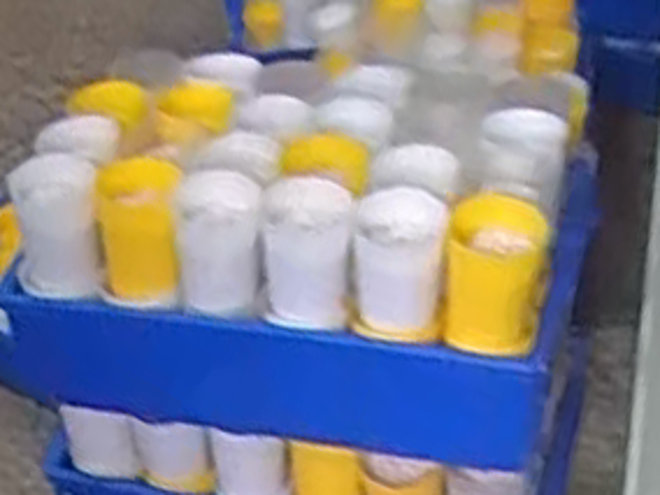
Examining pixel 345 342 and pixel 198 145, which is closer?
pixel 345 342

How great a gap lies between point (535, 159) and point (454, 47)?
24.99 inches

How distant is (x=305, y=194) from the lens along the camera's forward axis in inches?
36.23

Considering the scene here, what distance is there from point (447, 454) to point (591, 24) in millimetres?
1090

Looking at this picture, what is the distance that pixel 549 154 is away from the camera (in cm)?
96.6

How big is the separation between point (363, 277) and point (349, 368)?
0.064 m

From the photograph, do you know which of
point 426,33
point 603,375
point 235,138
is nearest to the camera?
point 235,138

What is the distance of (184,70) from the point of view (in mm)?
1111

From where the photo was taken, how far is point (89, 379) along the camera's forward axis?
1001 millimetres

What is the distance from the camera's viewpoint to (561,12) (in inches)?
64.37

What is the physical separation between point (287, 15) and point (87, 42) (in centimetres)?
44.4

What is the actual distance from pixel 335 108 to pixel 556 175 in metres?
0.176

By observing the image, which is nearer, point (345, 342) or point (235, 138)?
point (345, 342)

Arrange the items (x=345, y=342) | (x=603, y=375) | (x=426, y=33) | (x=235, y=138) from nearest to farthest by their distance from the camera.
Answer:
(x=345, y=342), (x=235, y=138), (x=603, y=375), (x=426, y=33)

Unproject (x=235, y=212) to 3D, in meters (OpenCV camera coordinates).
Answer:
(-0.061, -0.023, 0.885)

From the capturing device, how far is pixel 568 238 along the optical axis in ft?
3.384

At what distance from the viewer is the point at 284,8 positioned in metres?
1.712

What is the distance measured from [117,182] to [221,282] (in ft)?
0.357

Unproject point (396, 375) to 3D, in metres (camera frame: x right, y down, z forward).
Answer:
(0.044, 0.085, 0.908)

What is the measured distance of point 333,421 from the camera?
3.104 feet

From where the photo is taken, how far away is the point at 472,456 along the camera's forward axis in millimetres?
936

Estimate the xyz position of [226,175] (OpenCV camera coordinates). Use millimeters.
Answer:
(-70, -49, 928)

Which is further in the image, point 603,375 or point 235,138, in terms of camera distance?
point 603,375
